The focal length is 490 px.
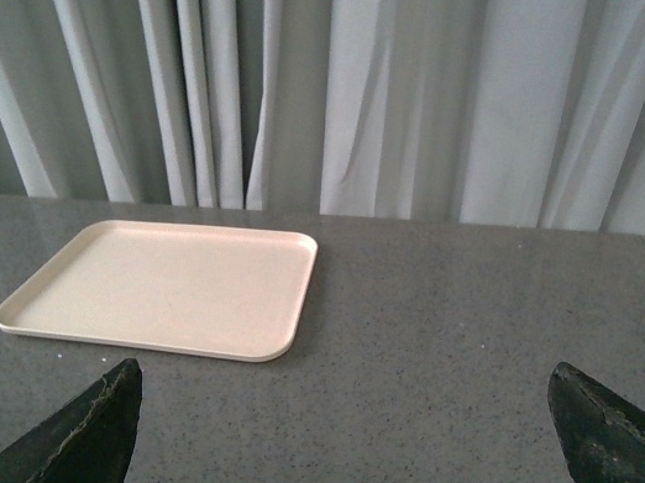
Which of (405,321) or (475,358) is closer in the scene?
(475,358)

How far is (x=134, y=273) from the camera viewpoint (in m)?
0.558

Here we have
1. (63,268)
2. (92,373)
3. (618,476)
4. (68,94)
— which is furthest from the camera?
(68,94)

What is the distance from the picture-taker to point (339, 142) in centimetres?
62.3

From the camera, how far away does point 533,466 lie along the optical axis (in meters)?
0.349

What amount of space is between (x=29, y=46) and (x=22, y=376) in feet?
1.507

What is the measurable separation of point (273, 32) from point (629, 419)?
0.567 metres

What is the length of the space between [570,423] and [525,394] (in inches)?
13.89

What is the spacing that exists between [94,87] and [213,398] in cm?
45.3

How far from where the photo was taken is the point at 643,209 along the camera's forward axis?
2.063ft

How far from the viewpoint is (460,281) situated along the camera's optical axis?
55.5 cm

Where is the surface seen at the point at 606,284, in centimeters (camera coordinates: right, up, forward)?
(31.6, -4.9, 55.5)

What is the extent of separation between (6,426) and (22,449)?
1.257 feet

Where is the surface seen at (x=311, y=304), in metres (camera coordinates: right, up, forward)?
(-0.011, -0.066, 0.513)

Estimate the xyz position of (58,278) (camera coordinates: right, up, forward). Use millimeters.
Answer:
(-300, -42, 545)

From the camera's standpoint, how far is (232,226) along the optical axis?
0.663 metres

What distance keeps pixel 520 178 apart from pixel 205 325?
16.45 inches

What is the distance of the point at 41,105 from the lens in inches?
26.82

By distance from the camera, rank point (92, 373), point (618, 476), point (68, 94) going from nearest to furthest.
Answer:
point (618, 476), point (92, 373), point (68, 94)

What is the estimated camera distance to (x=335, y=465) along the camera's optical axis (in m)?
0.348

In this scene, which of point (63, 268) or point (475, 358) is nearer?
point (475, 358)

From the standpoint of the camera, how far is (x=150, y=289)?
1.737 ft

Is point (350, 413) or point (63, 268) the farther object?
point (63, 268)
